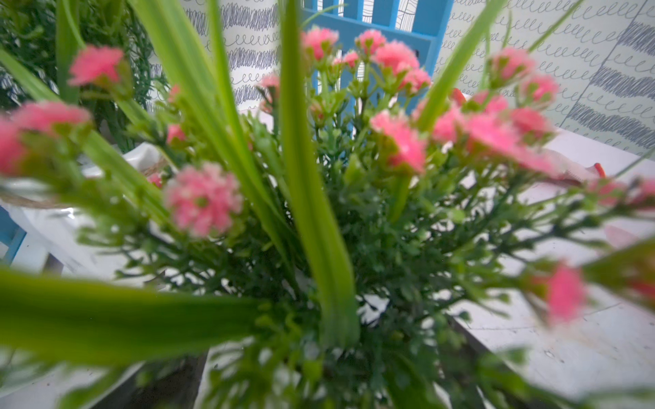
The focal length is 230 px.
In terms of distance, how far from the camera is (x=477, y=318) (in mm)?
161

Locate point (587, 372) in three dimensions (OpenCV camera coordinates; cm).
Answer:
(16.2, 9.9, 14.0)

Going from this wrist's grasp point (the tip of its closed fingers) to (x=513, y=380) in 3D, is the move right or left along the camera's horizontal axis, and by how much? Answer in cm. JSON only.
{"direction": "right", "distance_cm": 5.2}

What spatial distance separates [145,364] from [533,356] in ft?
0.678

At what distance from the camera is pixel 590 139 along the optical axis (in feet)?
1.177

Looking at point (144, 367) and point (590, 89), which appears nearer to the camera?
point (144, 367)

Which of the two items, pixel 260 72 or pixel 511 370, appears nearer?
pixel 511 370

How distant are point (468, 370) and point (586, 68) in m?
0.576

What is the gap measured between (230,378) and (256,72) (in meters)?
0.454

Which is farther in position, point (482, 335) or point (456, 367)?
point (482, 335)

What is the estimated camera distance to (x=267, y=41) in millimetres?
406

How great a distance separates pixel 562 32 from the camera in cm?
39.9

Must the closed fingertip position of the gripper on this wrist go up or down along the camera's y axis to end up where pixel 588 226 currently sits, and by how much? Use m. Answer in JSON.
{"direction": "up", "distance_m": 0.044}

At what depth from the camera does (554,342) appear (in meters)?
0.151

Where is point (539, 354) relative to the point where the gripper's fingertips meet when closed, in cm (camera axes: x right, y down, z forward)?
(13.7, 4.3, 5.1)

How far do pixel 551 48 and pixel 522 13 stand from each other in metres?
0.086

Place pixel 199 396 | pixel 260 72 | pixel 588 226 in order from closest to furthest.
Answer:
pixel 588 226 → pixel 199 396 → pixel 260 72

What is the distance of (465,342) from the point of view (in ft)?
0.253

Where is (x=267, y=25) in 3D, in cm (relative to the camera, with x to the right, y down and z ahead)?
(-9.5, -27.8, 39.2)

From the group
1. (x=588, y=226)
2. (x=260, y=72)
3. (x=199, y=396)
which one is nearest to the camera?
(x=588, y=226)

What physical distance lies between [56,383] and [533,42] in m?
0.736

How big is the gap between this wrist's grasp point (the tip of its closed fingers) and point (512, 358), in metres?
0.084

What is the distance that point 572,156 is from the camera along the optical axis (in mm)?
321

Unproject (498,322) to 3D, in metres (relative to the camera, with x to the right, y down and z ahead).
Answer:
(0.122, 0.081, 0.159)

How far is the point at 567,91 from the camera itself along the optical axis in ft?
1.372

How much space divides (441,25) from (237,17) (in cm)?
36.4

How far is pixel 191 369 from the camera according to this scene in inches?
3.22
